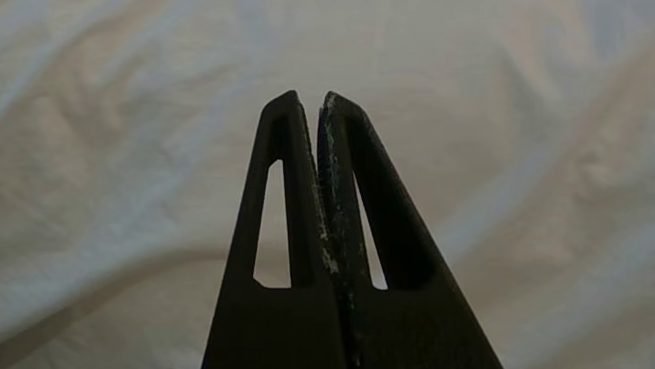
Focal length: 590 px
1. Could you tell me how far apart point (411, 8) and point (612, 336) really are in cm? Digits only.
23
2. What is the distance between the camera and point (454, 235) in cm? Digits only.
36
3. distance from camera to point (536, 100) in cm? Digits only.
35
